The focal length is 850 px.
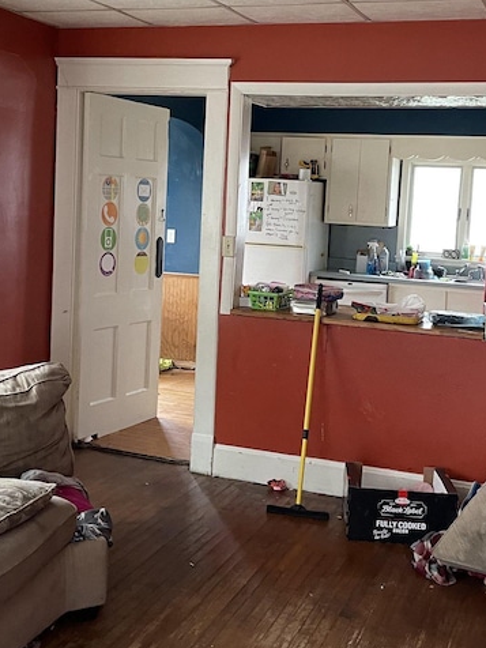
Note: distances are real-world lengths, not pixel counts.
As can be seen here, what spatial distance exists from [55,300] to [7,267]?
47cm

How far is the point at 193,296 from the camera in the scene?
24.8ft

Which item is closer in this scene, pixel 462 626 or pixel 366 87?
pixel 462 626

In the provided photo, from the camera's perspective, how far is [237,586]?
11.9 ft

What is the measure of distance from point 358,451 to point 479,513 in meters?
1.16

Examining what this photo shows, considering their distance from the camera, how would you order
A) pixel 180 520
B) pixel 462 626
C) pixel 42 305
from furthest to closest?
1. pixel 42 305
2. pixel 180 520
3. pixel 462 626

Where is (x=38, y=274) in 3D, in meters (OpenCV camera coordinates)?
(-1.21, -0.30, 5.03)

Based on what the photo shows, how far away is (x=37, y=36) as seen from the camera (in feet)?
15.6

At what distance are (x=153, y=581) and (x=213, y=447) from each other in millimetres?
1378

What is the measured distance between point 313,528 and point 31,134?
266 centimetres

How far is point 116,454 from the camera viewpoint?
17.3 ft

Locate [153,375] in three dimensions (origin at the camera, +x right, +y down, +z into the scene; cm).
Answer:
(-62, 35, 596)

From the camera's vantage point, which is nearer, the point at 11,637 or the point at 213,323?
the point at 11,637

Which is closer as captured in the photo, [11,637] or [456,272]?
[11,637]

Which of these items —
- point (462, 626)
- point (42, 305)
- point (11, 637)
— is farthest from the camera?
point (42, 305)

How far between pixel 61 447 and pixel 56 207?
1.95 meters

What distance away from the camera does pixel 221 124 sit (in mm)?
4660

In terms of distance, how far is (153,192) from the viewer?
18.6 ft

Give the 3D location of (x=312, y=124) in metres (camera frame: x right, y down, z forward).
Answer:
(0.64, -1.84, 7.77)

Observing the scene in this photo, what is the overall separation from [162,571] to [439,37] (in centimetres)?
288

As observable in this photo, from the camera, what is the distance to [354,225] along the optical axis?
7.82 m

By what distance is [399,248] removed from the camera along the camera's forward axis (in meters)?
7.85

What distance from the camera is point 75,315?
16.9ft
